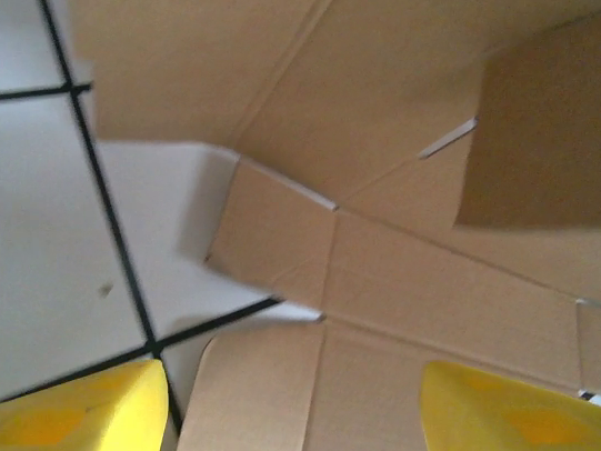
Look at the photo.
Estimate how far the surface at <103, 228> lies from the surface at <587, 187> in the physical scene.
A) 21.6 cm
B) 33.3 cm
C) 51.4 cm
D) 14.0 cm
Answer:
D
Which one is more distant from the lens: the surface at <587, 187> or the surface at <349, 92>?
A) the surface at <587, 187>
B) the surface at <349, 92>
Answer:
B
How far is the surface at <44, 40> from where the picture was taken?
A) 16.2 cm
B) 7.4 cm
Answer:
A
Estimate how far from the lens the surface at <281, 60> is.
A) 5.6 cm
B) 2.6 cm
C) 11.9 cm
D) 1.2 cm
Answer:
C
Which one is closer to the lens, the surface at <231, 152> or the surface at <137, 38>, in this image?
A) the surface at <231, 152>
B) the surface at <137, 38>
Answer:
B
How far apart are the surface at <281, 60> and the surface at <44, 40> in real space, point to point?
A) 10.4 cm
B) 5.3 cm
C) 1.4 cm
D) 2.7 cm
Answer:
A
